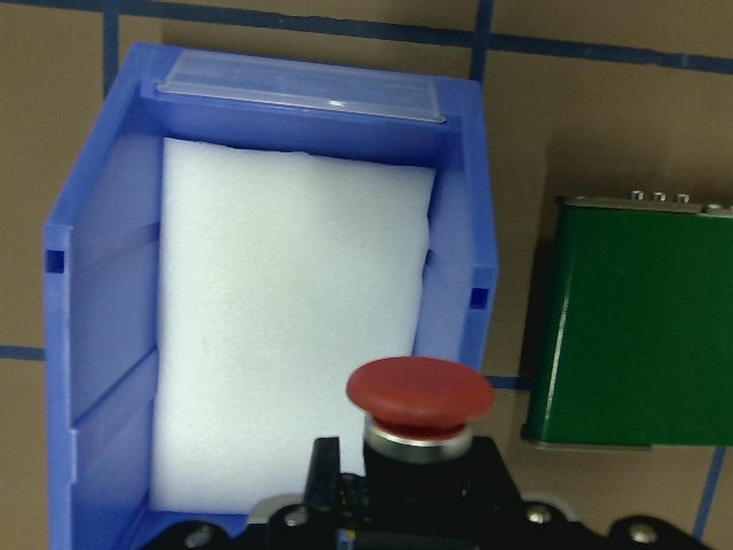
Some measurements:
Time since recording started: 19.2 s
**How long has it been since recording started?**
19.2 s

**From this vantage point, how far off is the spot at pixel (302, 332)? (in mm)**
approx. 339 millimetres

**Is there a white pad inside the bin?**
Yes, a white pad lies in the bottom of the bin.

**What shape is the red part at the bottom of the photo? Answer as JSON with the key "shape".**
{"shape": "round"}

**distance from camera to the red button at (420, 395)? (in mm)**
approx. 144 millimetres

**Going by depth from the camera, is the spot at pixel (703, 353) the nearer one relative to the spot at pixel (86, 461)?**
no

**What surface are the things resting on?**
They are on a brown surface marked with lines of blue tape.

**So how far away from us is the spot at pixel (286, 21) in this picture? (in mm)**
approx. 349 millimetres

